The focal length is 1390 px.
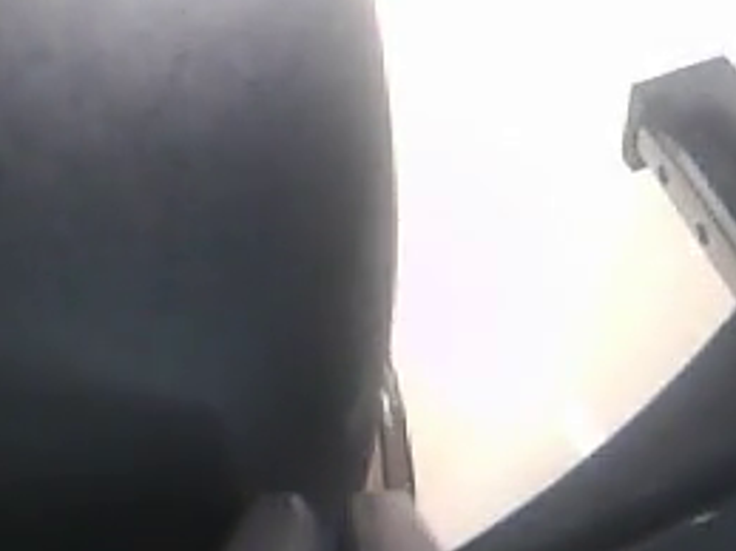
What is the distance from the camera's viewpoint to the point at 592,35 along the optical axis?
0.73 m

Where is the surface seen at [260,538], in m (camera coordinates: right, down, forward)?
(-0.008, 0.020, 0.106)

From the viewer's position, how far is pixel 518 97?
69.2cm

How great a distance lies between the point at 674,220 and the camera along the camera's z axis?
728 millimetres

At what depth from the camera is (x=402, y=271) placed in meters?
0.62

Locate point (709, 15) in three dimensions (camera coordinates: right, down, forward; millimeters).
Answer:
(192, -146, 794)

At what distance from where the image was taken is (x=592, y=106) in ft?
2.36

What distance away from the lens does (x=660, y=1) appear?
0.77m

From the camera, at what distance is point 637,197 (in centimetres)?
71.9

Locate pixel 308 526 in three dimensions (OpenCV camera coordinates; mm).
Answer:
(-5, 20, 111)

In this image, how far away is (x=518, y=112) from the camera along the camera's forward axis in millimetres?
689

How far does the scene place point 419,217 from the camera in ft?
2.08
